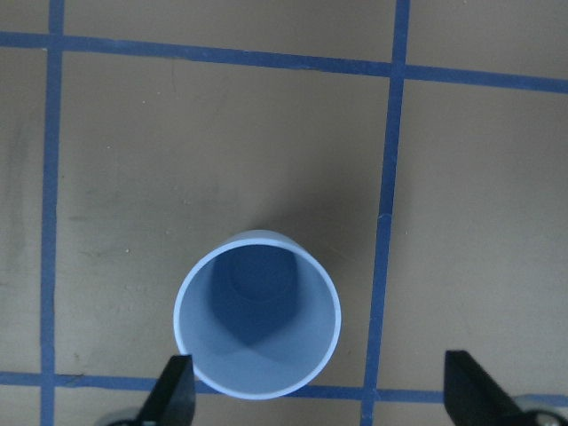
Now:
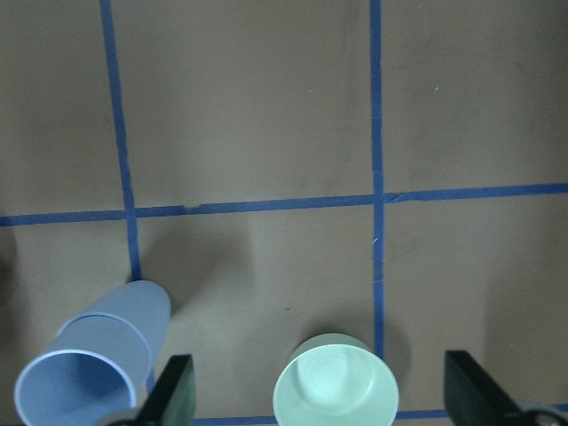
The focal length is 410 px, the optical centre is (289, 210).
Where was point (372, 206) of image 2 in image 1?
[38, 388]
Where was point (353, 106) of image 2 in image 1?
[17, 260]
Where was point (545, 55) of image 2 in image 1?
[267, 227]
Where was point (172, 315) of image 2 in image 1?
out of view
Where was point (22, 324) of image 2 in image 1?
out of view
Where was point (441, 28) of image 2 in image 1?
[135, 178]
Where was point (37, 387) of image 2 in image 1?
out of view
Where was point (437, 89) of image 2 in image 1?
[128, 251]
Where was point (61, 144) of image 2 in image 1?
out of view
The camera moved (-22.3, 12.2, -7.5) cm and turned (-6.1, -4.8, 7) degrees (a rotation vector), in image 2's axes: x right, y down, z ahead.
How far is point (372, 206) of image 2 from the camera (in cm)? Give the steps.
Same point in image 1: (38, 388)
Lens distortion: small
Without the rotation = (38, 388) rotated by (6.1, 4.8, -7) degrees = (111, 356)
Disparity in x = 111 - 372 = -261 px
Pixels from centre = 111 - 289 = -178 px
Depth = (focal length * move right - pixels from centre * move ahead) / disparity = (410 * (-22.3) - (-178) * (-7.5)) / (-261) = (-9143 - 1335) / (-261) = -10478 / (-261) = 40.1 cm
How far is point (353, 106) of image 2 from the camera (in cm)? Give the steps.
Same point in image 1: (17, 260)
Lens distortion: small
Without the rotation = (17, 260) rotated by (6.1, 4.8, -7) degrees = (71, 244)
Disparity in x = 71 - 353 = -282 px
Pixels from centre = 71 - 289 = -218 px
Depth = (focal length * move right - pixels from centre * move ahead) / disparity = (410 * (-22.3) - (-218) * (-7.5)) / (-282) = (-9143 - 1635) / (-282) = -10778 / (-282) = 38.2 cm
